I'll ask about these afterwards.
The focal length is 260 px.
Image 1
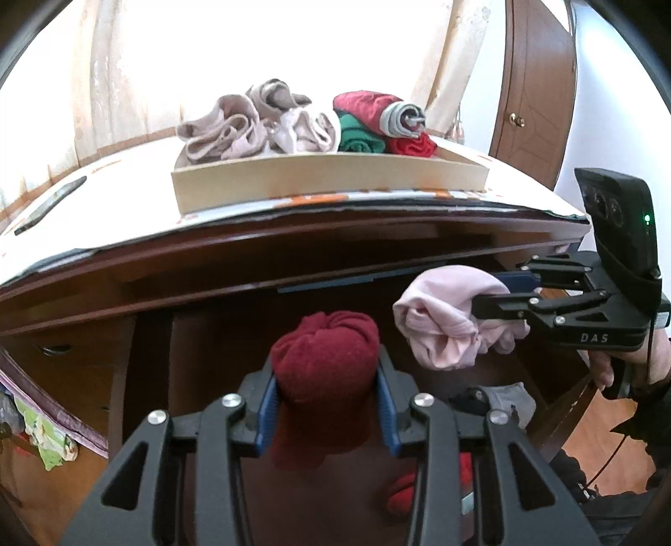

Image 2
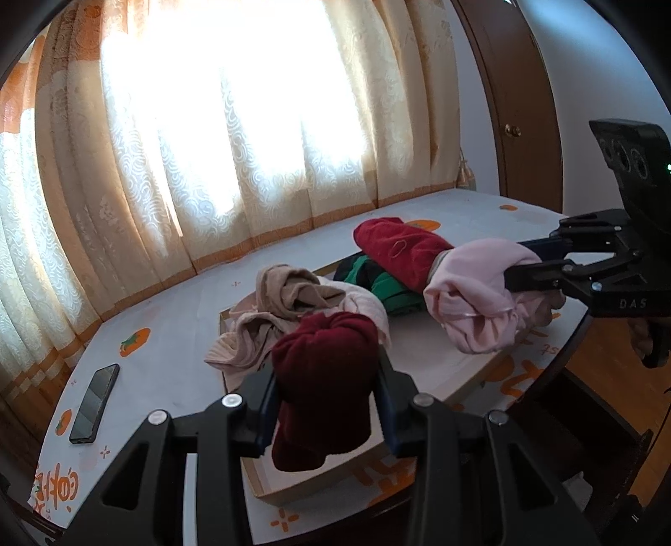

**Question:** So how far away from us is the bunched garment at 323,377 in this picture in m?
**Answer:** Around 0.089 m.

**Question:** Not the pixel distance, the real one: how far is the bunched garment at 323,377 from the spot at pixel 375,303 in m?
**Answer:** Around 0.140 m.

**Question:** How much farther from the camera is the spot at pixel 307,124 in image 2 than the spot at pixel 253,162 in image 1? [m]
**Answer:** 0.362 m.

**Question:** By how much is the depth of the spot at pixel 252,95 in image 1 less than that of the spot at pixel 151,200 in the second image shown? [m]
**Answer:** 0.230 m.

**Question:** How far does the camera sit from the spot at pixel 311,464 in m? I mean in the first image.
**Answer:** Around 0.103 m.

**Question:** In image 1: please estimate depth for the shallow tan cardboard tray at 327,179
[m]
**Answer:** Around 0.166 m.

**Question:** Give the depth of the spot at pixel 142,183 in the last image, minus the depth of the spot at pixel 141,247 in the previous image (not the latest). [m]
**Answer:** 0.294 m.

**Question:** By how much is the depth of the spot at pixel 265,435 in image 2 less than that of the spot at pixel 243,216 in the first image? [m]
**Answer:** 0.068 m.

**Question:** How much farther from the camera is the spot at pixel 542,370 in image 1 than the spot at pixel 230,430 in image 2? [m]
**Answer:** 0.151 m.

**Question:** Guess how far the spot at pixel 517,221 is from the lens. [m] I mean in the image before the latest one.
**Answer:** Around 0.209 m.

